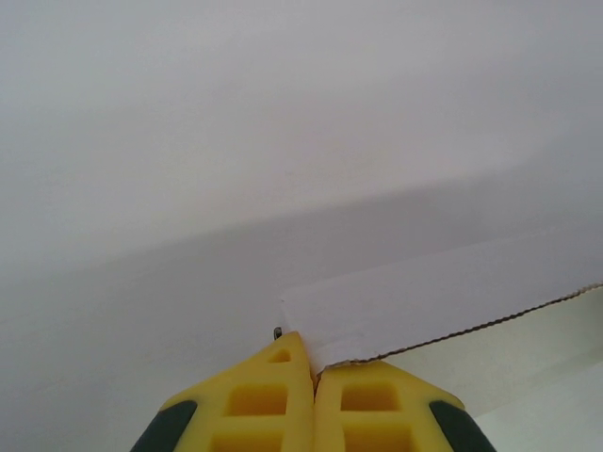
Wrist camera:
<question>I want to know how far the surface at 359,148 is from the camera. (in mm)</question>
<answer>The surface at 359,148 sits about 253 millimeters away.</answer>
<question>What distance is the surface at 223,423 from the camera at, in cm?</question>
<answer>Roughly 5.8 centimeters.</answer>
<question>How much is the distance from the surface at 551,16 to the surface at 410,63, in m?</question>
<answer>That's roughly 0.178 meters.</answer>
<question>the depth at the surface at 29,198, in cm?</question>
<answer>Roughly 20.1 centimeters from the viewpoint.</answer>
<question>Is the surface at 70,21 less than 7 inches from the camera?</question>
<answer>No</answer>
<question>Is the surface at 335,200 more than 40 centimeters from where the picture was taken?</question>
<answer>No</answer>
